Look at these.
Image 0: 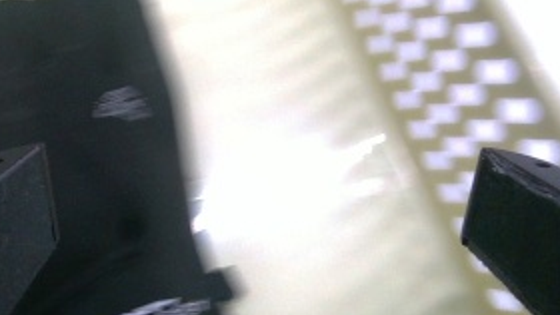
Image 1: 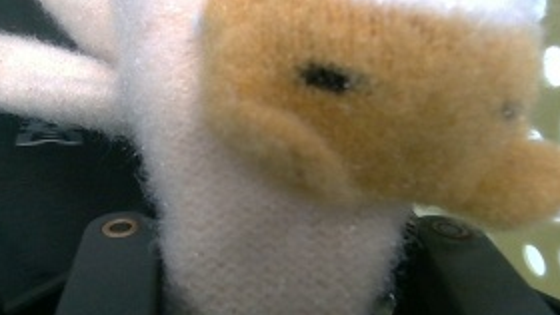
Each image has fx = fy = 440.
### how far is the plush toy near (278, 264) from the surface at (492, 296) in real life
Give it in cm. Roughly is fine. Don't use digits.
three centimetres

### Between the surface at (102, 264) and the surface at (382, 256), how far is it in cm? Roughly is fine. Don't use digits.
four centimetres

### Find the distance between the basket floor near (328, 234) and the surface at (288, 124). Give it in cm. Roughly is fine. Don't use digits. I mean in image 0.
five centimetres

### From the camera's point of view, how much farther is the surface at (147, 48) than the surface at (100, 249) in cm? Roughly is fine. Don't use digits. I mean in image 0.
three centimetres

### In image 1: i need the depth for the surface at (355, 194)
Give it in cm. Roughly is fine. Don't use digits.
six centimetres

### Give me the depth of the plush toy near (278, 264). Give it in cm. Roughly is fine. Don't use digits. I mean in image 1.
six centimetres

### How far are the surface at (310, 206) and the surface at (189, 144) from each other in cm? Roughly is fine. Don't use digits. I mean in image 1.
two centimetres

